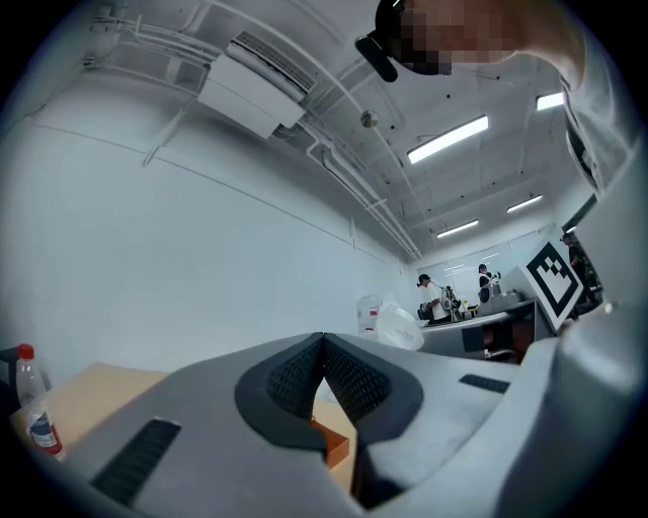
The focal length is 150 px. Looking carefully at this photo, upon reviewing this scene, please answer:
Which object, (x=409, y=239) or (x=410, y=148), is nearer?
(x=410, y=148)

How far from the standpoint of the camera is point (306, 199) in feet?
6.412

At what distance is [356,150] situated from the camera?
2450 millimetres

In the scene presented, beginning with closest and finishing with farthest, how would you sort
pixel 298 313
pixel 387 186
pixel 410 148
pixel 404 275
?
pixel 298 313 < pixel 410 148 < pixel 387 186 < pixel 404 275

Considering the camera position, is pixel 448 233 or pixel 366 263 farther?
pixel 448 233

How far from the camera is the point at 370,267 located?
2.791 metres

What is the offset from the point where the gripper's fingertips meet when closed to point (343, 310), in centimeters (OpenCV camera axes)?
(24.5, 61.1, 176.8)

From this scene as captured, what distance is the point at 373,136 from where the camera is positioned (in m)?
2.166

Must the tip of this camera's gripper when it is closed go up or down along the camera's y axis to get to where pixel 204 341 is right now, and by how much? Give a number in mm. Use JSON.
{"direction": "down", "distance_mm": 476}

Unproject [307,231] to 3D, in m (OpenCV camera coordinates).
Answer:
(-0.196, -0.319, 1.793)

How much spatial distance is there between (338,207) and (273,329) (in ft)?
7.017

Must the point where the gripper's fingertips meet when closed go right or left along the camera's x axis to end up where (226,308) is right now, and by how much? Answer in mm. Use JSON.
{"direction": "left", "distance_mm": 683}

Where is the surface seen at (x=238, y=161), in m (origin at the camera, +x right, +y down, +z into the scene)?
(-0.881, -1.000, 1.308)

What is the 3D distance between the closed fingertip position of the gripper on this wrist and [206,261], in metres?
1.149

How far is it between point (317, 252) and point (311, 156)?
1159 mm

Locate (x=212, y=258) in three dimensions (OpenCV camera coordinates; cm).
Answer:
(-79.2, 0.4, 94.7)

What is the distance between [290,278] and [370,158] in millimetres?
2691

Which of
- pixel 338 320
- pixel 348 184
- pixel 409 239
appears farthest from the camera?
pixel 409 239

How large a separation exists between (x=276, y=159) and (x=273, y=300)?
1.767 meters

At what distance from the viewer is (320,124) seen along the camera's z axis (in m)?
1.553

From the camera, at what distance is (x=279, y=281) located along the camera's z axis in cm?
132.7

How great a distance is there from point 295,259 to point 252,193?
2.559 ft

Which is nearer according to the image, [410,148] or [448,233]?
[410,148]

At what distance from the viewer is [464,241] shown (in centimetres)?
416.7

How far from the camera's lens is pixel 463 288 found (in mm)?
4008

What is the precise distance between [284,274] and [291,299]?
242 mm

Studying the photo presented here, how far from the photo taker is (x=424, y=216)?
328.0 centimetres
